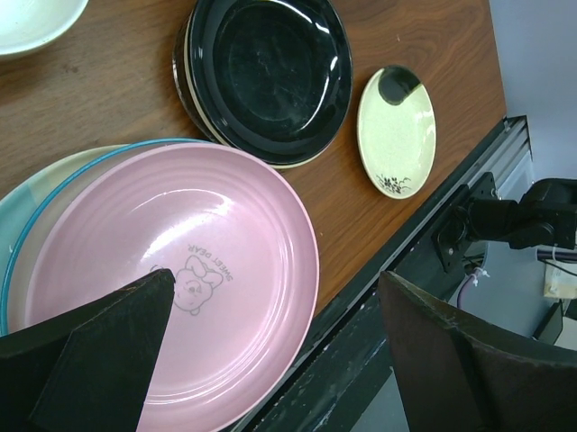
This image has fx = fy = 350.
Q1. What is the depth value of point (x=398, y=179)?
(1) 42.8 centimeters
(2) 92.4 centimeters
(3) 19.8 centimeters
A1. 1

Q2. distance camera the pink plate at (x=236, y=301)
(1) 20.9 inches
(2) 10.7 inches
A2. 2

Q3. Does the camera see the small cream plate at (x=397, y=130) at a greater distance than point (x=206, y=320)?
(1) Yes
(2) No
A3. 1

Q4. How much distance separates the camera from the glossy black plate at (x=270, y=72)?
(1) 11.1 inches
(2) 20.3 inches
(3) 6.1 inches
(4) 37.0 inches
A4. 1

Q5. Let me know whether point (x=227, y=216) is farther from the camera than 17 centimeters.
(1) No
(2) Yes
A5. 2

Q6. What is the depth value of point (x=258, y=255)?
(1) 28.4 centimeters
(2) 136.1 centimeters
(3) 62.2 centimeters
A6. 1

